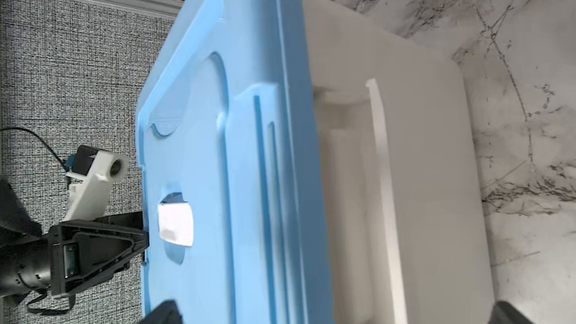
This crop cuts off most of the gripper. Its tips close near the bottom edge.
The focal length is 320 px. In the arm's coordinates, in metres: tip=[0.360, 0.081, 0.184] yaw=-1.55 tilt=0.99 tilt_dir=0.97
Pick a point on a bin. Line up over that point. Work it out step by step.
Bin: pixel (319, 251)
Where the gripper would land: (539, 229)
Gap right in the image ≈ -0.010 m
Gap up in the image ≈ 0.016 m (as if seen from straight overhead; perspective puts the point's pixel below the landing spot)
Image right, in the arm's axes = (cos(yaw), sin(yaw)) = (cos(-1.55), sin(-1.55)) = (0.021, -1.000)
Image up, in the arm's axes = (-sin(yaw), cos(yaw)) = (1.000, 0.021)
Move = gap right × image right + gap up × image up = -0.010 × (0.021, -1.000) + 0.016 × (1.000, 0.021) = (0.016, 0.010) m
New position = tip + move = (0.360, 0.081) + (0.016, 0.010) = (0.376, 0.091) m
Length of the move = √(0.016² + 0.010²) = 0.019 m
Already lined up (within 0.02 m)? 0.019 < 0.02, so yes
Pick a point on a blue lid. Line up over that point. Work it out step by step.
Blue lid: pixel (224, 119)
Where the gripper would land: (539, 229)
Gap right in the image ≈ -0.064 m
Gap up in the image ≈ 0.060 m
Image right, in the arm's axes = (cos(yaw), sin(yaw)) = (cos(-1.55), sin(-1.55)) = (0.021, -1.000)
Image up, in the arm's axes = (-sin(yaw), cos(yaw)) = (1.000, 0.021)
Move = gap right × image right + gap up × image up = -0.064 × (0.021, -1.000) + 0.060 × (1.000, 0.021) = (0.059, 0.065) m
New position = tip + move = (0.360, 0.081) + (0.059, 0.065) = (0.419, 0.146) m
Length of the move = √(0.059² + 0.065²) = 0.088 m
Already lined up (within 0.02 m)? 0.088 ≥ 0.02, so no
